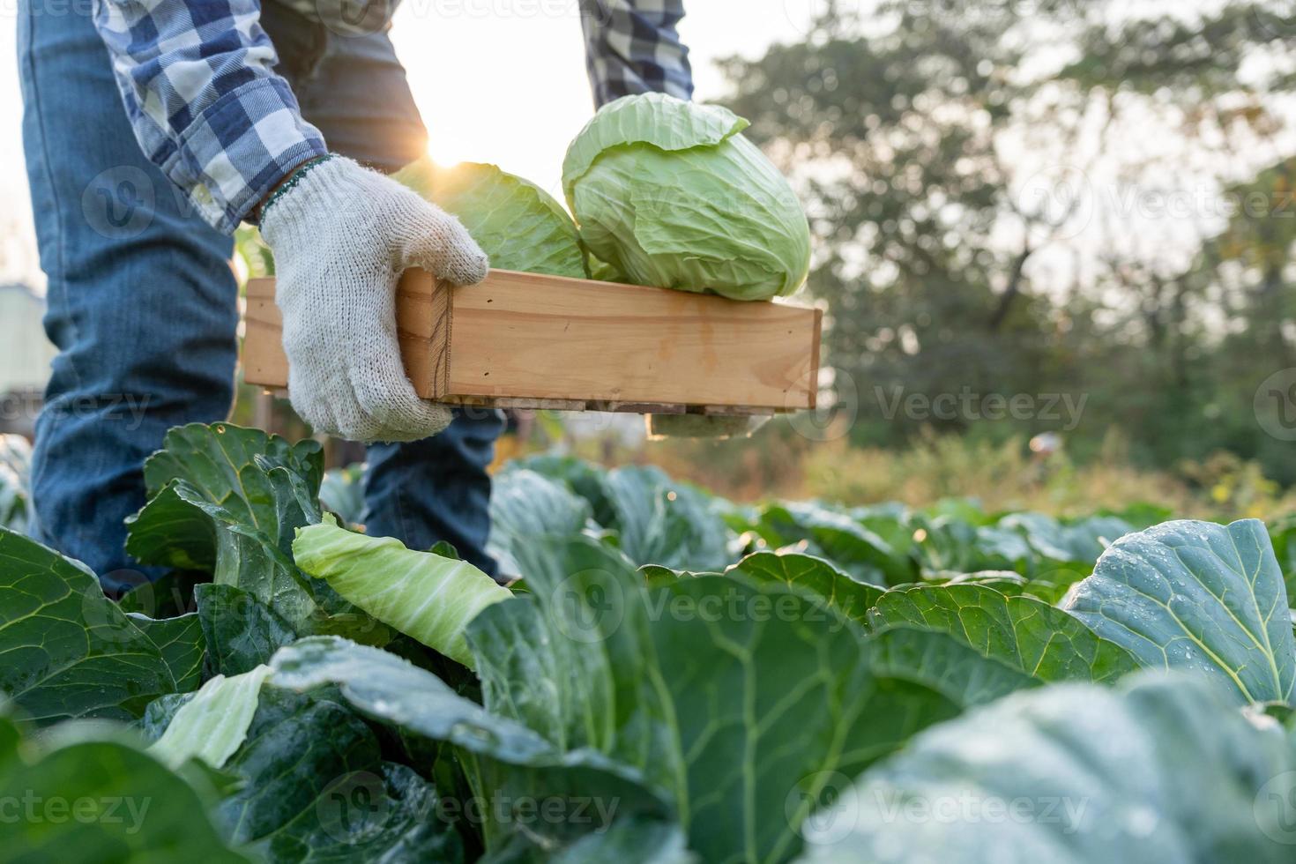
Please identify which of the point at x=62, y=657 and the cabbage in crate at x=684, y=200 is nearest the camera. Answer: The point at x=62, y=657 is closer.
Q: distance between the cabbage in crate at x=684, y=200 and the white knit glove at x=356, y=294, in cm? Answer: Around 23.5 cm, point to point.
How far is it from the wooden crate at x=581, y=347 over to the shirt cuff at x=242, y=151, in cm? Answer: The distance is about 24.7 cm.
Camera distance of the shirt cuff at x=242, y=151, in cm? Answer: The camera is 82.2 cm from the shirt cuff at x=242, y=151.
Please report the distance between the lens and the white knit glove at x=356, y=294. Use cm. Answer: It's 81.4 cm away.
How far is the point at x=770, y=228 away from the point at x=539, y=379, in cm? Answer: Around 19.9 cm.
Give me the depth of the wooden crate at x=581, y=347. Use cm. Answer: I'd estimate 87.5 cm.
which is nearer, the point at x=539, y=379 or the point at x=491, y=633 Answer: Looks like the point at x=491, y=633.
